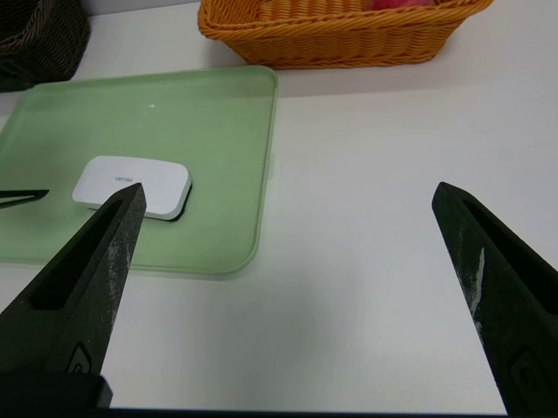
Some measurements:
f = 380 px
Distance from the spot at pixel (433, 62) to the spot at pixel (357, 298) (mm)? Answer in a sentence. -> The real-world distance between the spot at pixel (357, 298) and the spot at pixel (433, 62) is approximately 287 mm.
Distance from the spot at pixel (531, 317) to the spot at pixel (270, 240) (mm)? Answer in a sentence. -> The real-world distance between the spot at pixel (270, 240) and the spot at pixel (531, 317) is approximately 295 mm.
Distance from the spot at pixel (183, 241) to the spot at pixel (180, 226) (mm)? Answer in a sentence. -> The real-world distance between the spot at pixel (180, 226) and the spot at pixel (183, 241) is approximately 18 mm.
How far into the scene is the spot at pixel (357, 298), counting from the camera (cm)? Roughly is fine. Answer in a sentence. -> The spot at pixel (357, 298) is at a depth of 33 cm.
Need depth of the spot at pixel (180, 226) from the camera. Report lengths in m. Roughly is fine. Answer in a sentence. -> The spot at pixel (180, 226) sits 0.39 m from the camera.
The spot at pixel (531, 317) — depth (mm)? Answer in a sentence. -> The spot at pixel (531, 317) lies at roughly 76 mm from the camera.
